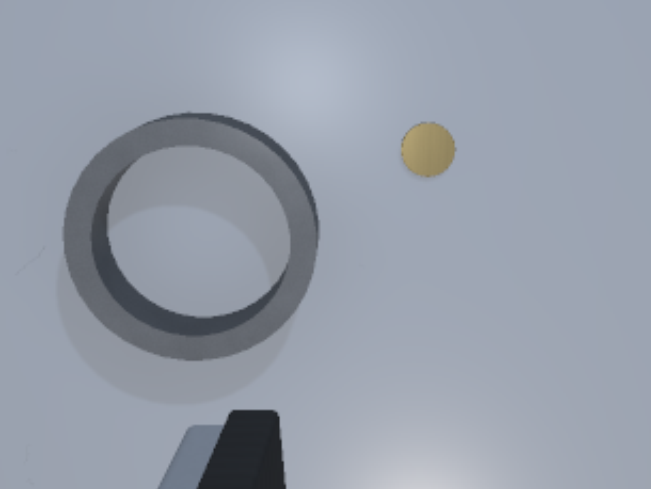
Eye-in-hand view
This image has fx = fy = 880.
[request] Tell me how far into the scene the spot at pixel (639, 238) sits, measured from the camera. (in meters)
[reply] 0.370 metres
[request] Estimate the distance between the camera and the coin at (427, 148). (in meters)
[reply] 0.361 metres
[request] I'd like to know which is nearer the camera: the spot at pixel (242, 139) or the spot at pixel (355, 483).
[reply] The spot at pixel (242, 139)
